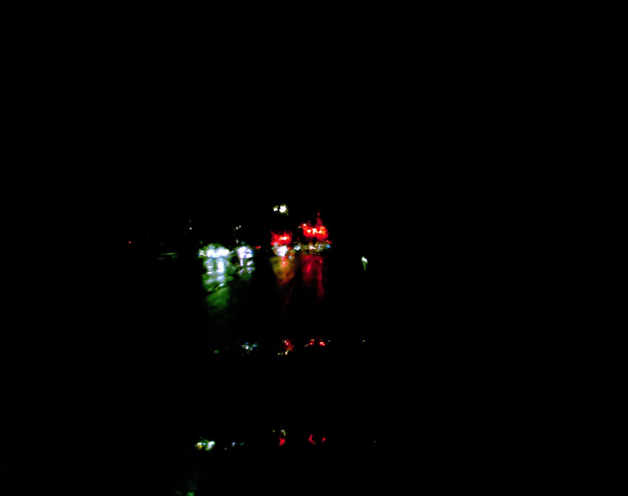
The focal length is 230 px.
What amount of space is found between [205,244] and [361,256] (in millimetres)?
46195

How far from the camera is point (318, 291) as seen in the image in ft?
27.5

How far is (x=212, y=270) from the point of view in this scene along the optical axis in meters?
16.1

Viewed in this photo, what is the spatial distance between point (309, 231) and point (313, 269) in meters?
53.0

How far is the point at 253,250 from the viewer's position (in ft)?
94.7

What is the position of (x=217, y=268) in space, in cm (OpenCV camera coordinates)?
(-727, 158, 1693)

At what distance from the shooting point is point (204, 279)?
11356 millimetres

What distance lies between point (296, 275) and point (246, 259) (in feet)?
56.5

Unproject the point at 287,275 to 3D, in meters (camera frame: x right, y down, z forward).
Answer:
(-1.72, 1.60, 12.96)

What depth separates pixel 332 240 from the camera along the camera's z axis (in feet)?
227

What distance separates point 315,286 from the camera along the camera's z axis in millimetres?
9339

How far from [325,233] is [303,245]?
499 inches

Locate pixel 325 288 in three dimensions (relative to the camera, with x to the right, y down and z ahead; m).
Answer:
(0.29, 1.56, 8.86)

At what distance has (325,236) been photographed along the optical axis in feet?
228

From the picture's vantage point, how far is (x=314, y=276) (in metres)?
12.6

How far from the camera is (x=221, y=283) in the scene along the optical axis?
10.2 metres
